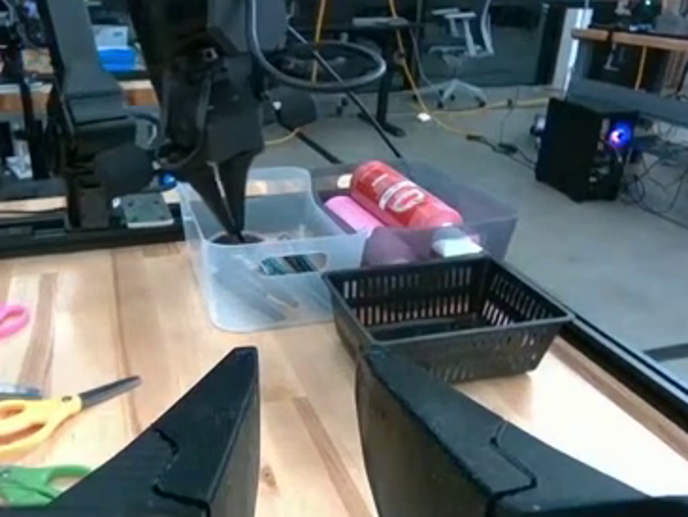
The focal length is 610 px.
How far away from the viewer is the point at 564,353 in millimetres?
508

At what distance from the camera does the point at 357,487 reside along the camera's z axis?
0.36 metres

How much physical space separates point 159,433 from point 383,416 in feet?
0.13

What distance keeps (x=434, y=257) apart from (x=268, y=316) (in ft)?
0.50

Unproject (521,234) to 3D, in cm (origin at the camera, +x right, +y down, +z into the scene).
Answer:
(86.3, -11.4, 317.7)

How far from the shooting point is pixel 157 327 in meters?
0.50

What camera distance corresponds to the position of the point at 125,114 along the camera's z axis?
59.1 cm

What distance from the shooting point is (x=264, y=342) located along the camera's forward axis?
0.49 metres

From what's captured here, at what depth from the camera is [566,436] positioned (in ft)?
1.37

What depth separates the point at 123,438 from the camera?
376 mm

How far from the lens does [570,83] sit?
3815mm

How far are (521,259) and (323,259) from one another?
2515 mm

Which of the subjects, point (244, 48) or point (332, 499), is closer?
point (332, 499)

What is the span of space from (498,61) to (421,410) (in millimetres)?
5746

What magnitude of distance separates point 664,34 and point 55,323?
12.345ft

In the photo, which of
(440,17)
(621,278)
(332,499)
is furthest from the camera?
(440,17)

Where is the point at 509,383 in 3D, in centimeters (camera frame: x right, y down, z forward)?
(11.9, 9.2, 46.4)

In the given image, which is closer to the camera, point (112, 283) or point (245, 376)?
point (245, 376)

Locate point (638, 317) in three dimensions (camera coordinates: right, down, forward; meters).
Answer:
(1.089, 0.225, 2.442)

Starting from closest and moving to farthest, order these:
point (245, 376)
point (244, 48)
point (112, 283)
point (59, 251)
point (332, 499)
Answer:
point (245, 376), point (332, 499), point (244, 48), point (112, 283), point (59, 251)

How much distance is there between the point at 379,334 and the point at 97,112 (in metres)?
0.34

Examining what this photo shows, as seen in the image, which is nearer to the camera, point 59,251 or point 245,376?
point 245,376

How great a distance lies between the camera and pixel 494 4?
5.15 meters
